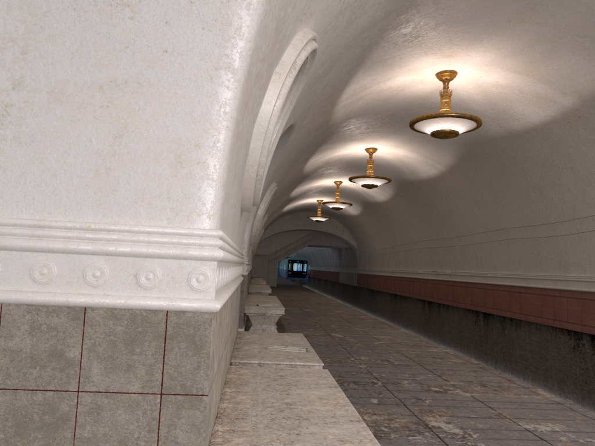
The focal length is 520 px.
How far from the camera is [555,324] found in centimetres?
929

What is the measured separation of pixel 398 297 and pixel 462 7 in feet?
50.3

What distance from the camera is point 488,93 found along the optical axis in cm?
787

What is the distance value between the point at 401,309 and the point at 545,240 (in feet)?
33.3

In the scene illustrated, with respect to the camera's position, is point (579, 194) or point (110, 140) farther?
point (579, 194)

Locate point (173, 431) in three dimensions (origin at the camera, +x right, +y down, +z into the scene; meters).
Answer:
(-0.38, 0.64, 1.59)

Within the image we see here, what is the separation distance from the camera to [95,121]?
1.65 m

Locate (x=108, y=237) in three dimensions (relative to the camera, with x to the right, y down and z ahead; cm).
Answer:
(-59, 5, 161)

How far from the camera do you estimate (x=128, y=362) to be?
1596 mm

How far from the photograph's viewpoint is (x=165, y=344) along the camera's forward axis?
5.28ft

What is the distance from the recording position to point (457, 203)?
500 inches

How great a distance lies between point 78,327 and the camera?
1593 mm

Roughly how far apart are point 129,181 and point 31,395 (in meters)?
0.72

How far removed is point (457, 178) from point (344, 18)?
331 inches

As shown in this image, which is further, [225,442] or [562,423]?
[562,423]

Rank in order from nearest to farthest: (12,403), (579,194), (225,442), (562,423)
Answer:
(12,403)
(225,442)
(562,423)
(579,194)

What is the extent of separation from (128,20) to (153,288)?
855 millimetres

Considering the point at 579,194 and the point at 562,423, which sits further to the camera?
the point at 579,194

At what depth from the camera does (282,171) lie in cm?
937

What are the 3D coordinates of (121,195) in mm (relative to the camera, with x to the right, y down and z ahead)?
(-560, -86, 1642)

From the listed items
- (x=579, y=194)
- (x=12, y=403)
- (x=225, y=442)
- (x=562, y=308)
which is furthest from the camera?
(x=562, y=308)

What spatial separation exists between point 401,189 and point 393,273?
6.02 meters

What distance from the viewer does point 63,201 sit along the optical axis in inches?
64.0
